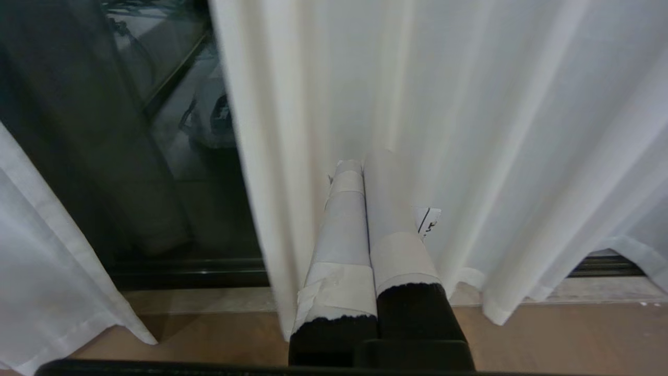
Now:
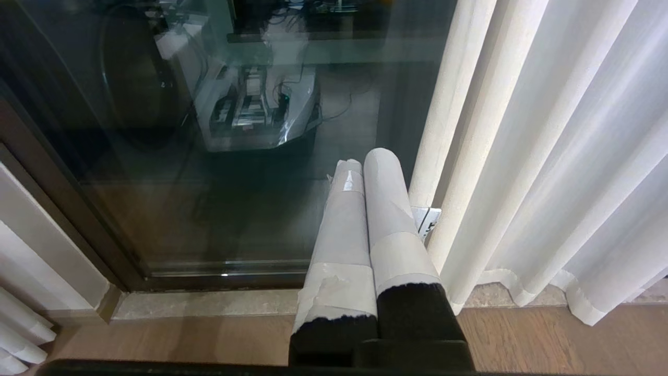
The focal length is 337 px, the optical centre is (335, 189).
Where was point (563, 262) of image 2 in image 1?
[461, 261]
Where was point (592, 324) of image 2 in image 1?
[500, 323]
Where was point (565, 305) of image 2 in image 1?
[479, 305]
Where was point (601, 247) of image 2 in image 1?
[502, 247]
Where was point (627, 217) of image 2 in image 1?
[517, 217]
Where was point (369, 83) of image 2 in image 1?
hidden
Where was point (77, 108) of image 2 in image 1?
out of view
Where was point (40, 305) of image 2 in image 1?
out of view
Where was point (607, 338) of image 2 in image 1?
[513, 338]
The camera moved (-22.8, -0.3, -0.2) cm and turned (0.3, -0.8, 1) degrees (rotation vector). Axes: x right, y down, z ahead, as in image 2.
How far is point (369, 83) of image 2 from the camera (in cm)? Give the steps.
In image 1: hidden, so can't triangulate
Depth by eye: about 59.2 cm
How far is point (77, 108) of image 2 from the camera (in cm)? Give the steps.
In image 1: out of view, so can't triangulate
Depth by eye: about 62.6 cm
